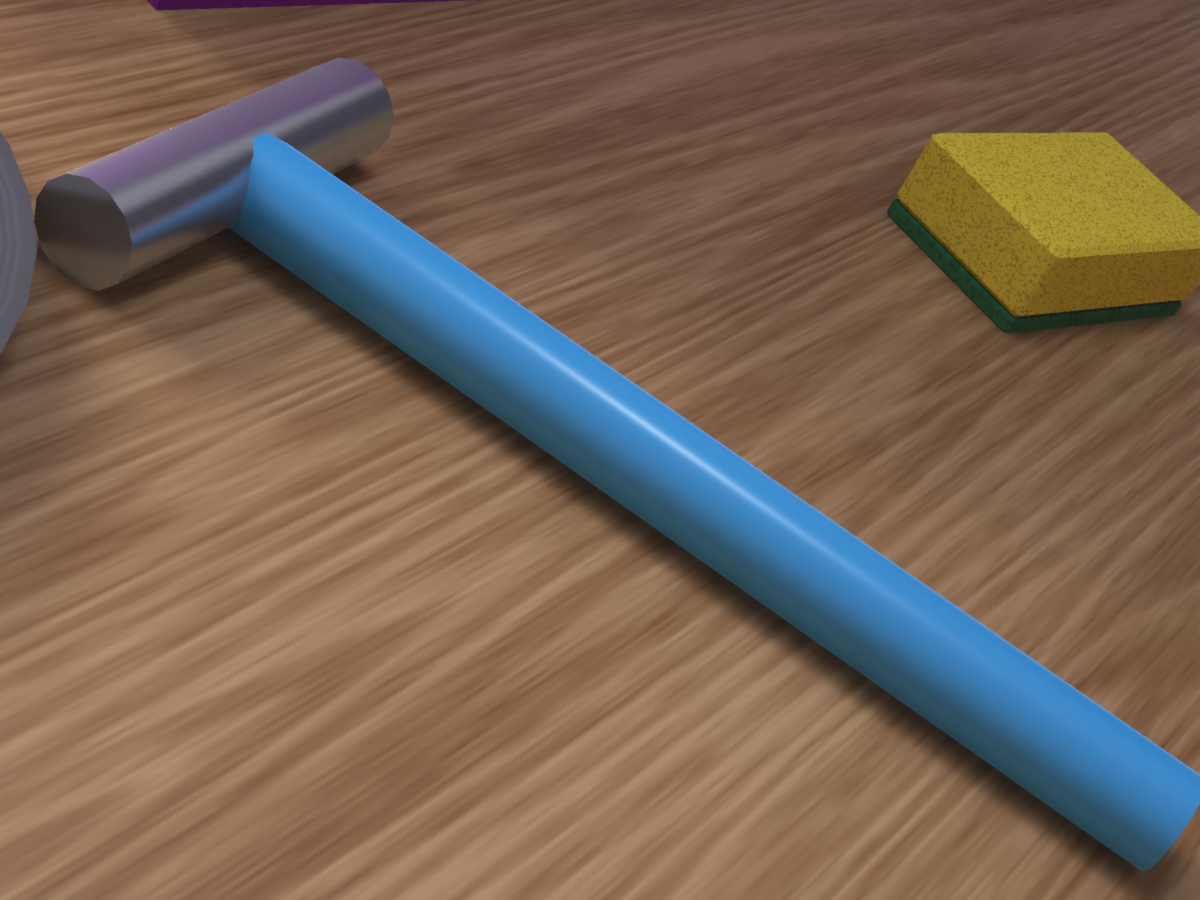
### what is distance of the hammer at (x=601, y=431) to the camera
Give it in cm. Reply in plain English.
The camera sees the hammer at (x=601, y=431) at a depth of 46.5cm.

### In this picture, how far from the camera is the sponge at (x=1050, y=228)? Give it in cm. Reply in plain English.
The z-distance from the camera to the sponge at (x=1050, y=228) is 62.0cm.

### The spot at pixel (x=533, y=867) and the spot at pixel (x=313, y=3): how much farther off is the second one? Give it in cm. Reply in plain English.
Measured from the camera, the spot at pixel (x=313, y=3) sits behind the spot at pixel (x=533, y=867) by 22.1cm.

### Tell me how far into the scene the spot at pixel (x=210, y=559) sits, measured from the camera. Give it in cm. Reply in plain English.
Looking through the camera, the spot at pixel (x=210, y=559) is about 41.0cm away.

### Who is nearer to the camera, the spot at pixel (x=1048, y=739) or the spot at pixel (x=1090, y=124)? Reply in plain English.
For the spot at pixel (x=1048, y=739) versus the spot at pixel (x=1090, y=124), closer to the camera is the spot at pixel (x=1048, y=739).

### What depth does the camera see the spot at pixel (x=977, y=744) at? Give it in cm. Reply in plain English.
In this image, the depth of the spot at pixel (x=977, y=744) is roughly 45.3cm.

